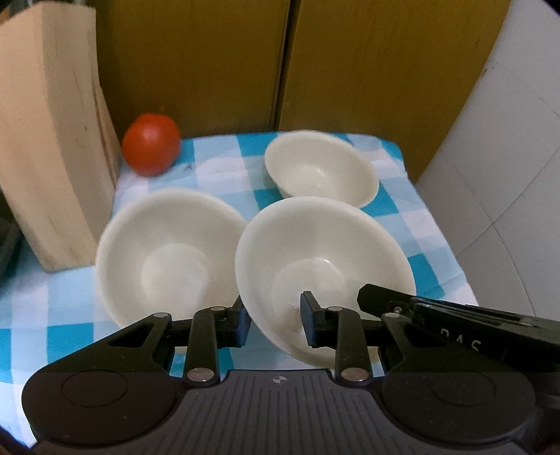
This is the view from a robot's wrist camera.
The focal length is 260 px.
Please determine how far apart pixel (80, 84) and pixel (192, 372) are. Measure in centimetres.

22

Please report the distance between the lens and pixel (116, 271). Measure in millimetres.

161

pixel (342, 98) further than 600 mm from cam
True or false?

false

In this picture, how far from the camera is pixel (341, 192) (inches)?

11

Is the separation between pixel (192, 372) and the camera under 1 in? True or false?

false

